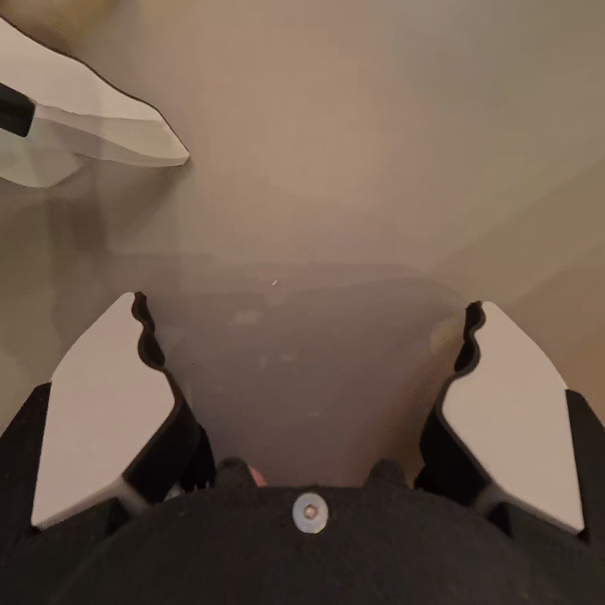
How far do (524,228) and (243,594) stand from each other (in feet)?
0.561

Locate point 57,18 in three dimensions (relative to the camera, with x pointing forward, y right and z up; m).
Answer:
(0.146, -0.115, 0.134)

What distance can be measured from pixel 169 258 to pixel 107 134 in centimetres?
5.0

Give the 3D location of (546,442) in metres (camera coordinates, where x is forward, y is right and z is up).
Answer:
(0.063, 0.053, -0.030)

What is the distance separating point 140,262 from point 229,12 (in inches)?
5.07

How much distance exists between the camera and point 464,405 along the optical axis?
7.1 centimetres

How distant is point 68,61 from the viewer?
0.098m

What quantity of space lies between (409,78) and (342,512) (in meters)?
0.182

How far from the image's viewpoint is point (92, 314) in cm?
13.3

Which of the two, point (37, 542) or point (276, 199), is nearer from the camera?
point (37, 542)

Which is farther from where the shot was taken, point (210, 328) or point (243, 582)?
point (210, 328)

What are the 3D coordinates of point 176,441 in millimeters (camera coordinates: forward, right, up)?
(66, -28, -31)

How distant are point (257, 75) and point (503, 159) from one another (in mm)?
126

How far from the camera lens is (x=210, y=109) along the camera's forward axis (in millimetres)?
144

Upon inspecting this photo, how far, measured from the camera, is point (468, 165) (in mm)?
145

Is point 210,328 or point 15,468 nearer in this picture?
point 15,468

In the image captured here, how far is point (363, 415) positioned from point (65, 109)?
152 mm

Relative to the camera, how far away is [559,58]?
15.1 centimetres

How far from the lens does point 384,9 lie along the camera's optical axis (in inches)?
5.95

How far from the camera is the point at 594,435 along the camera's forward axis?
2.53 inches

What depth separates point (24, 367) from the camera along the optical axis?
13.0cm
